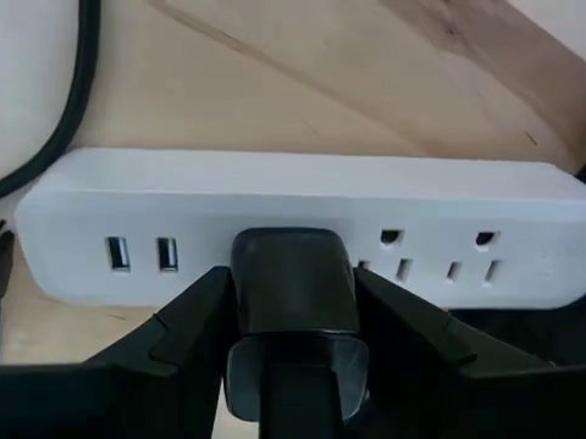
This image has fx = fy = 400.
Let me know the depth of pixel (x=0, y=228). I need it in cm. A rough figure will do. Pixel (x=0, y=228) appears at a camera distance of 12 cm.
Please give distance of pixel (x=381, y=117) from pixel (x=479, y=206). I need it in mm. A straight line from pixel (x=381, y=117) to pixel (x=479, y=206) would be 41 mm long.
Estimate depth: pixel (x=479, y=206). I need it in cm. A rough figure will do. The distance between the lens and pixel (x=479, y=206) is 11 cm.
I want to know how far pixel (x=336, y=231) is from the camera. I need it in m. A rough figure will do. The camera sees pixel (x=336, y=231) at a depth of 0.11 m.
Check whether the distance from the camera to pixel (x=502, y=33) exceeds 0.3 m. no
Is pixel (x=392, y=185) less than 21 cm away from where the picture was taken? yes
